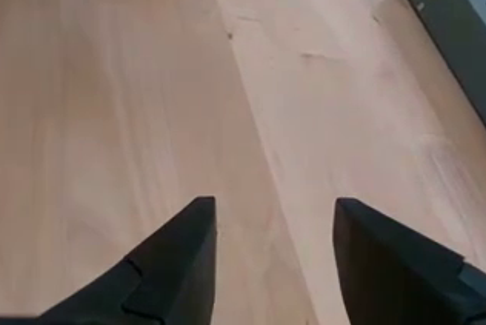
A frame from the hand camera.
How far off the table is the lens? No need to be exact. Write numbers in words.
Seventeen centimetres
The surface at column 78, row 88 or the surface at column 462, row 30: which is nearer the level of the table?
The surface at column 78, row 88
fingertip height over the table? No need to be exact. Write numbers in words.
Nine centimetres
